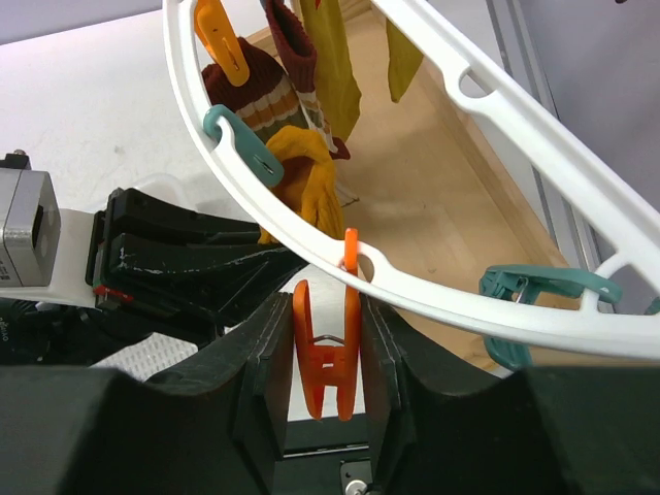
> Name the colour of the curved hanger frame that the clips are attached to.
White
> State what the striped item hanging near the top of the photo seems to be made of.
Knitted fabric
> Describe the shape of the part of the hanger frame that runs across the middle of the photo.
It is a long, thin bar that bends in a smooth curve.
> How far apart are the jaw tips and the orange clip at pixel (328,356) in inches?
0.9
